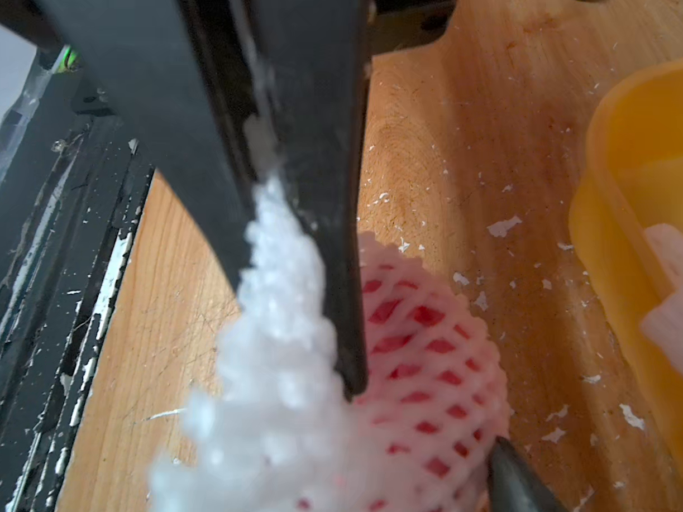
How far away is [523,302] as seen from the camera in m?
0.215

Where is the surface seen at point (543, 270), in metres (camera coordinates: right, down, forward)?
(0.125, 0.008, 0.221)

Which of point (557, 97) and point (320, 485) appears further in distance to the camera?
point (557, 97)

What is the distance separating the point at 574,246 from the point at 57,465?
326 millimetres

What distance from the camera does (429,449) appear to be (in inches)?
3.01

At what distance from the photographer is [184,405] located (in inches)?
9.10

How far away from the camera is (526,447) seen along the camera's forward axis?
183 mm

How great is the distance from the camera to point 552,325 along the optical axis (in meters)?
0.206

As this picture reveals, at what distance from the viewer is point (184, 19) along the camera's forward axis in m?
0.052

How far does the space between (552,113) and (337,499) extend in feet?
0.981

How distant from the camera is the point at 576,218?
0.684ft

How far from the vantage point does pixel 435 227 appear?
24.9 cm

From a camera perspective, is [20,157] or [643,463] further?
[20,157]

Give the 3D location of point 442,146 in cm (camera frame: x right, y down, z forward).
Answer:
(7.8, -7.8, 27.8)

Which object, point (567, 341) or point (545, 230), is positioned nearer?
point (567, 341)

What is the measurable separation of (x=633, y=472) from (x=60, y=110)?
51.7 centimetres

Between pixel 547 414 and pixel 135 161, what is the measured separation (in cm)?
35.0

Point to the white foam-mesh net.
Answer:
(277, 296)

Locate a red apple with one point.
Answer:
(423, 318)
